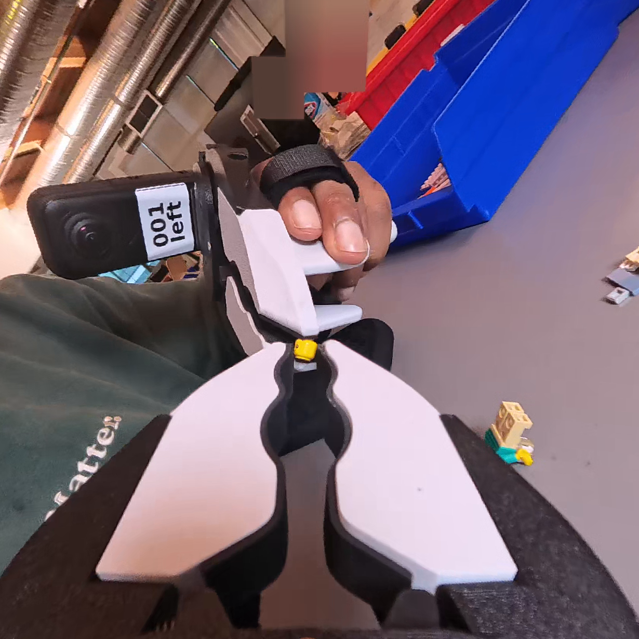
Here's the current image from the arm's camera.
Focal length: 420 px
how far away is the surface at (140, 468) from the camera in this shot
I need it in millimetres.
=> 77 millimetres
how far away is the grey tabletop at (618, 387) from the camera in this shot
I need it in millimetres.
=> 197 millimetres
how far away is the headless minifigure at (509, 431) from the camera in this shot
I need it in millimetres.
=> 187 millimetres
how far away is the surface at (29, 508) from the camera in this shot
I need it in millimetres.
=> 237 millimetres
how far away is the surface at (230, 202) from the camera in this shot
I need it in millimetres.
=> 174 millimetres
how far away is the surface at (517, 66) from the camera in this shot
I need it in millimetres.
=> 404 millimetres
